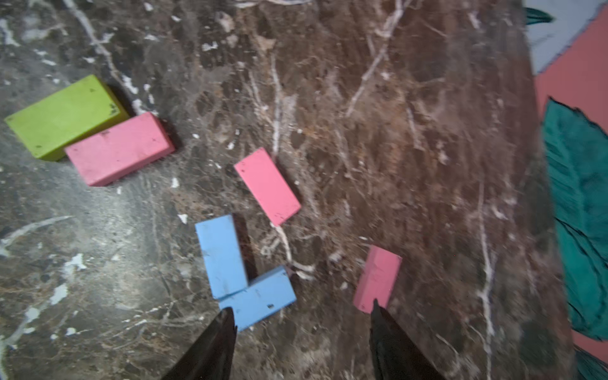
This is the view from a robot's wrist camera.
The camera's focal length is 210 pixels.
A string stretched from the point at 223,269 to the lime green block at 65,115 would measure 15 cm.
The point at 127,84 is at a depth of 17 cm.
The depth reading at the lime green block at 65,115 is 15 cm.
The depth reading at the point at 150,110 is 17 cm.
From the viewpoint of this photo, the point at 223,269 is 18 cm away.
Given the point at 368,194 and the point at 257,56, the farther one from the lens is the point at 368,194.
